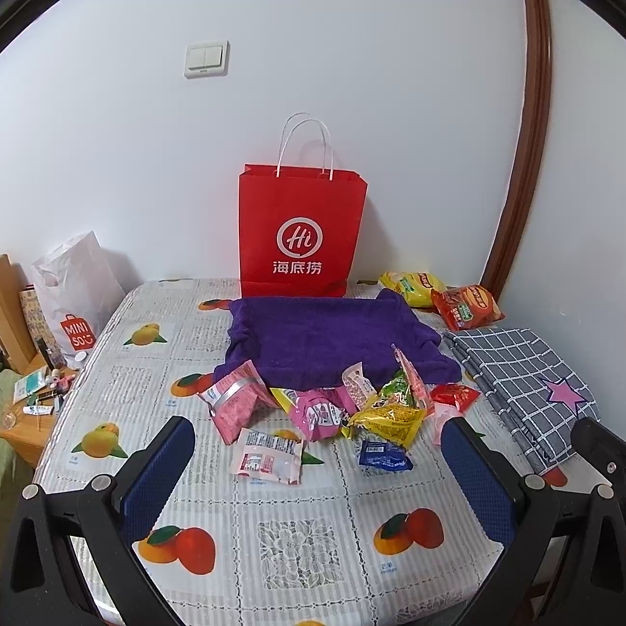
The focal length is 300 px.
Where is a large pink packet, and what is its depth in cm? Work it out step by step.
Position in the image: (233, 396)
Endpoints: (221, 378), (250, 419)
Apparent span = √((250 - 221)² + (419 - 378)²) = 50 px
True span ≈ 6.3 cm
Depth = focal length × true span / apparent span = 300 × 6.3 / 50 = 37.8 cm
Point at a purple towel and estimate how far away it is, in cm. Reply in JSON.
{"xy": [300, 344], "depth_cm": 50.8}
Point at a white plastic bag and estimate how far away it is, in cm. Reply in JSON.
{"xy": [78, 292], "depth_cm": 47.5}
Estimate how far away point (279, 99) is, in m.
0.455
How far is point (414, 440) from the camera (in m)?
0.372
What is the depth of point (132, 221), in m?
0.554
